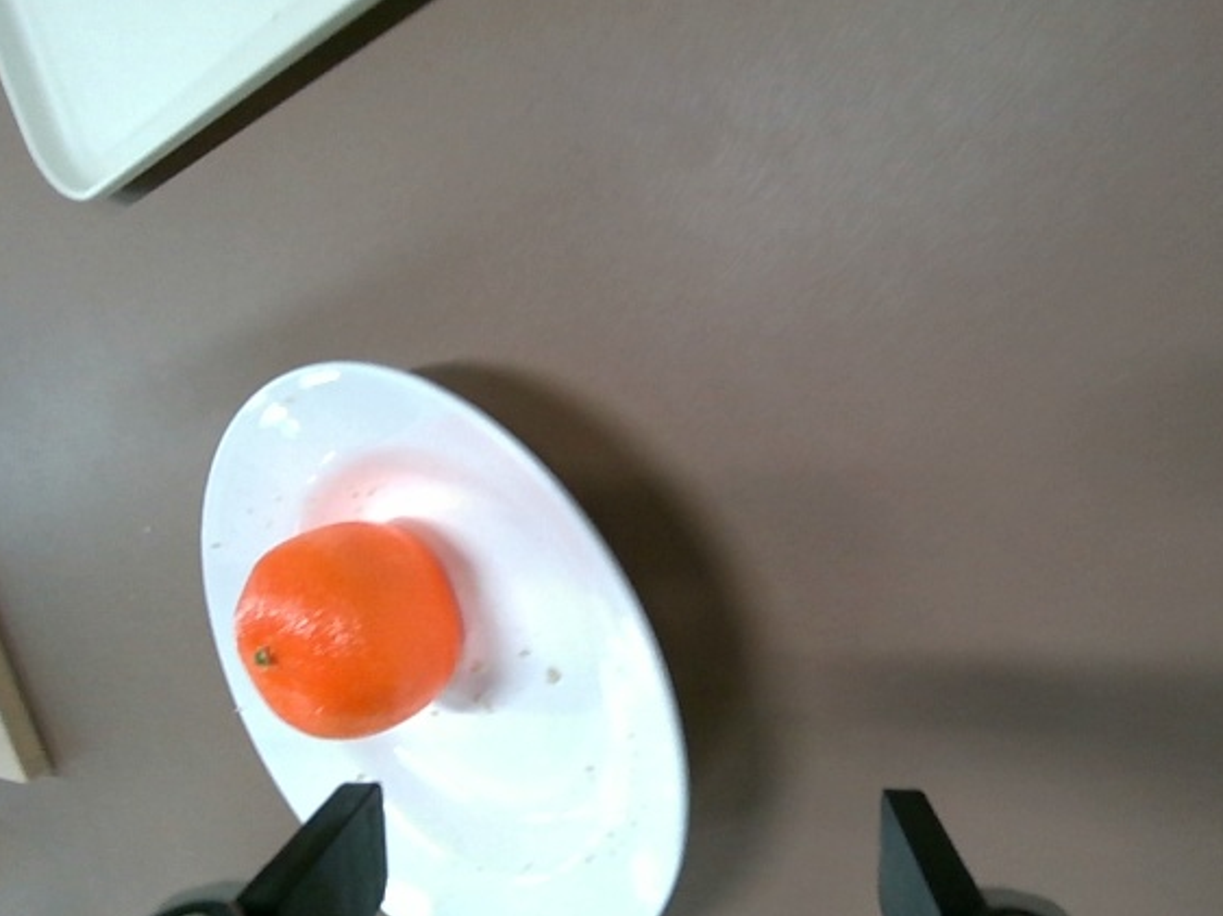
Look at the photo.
> i want the plate seen at [560, 825] where the orange seen at [349, 629] is. how far left/right, up/down and forward/back in camera terms?
left: 0.060 m, up: 0.073 m, back: 0.033 m
> Is the orange seen at [349, 629] too wide to go between the gripper's fingers at their full opening of 0.1 m? Return a boolean.
false
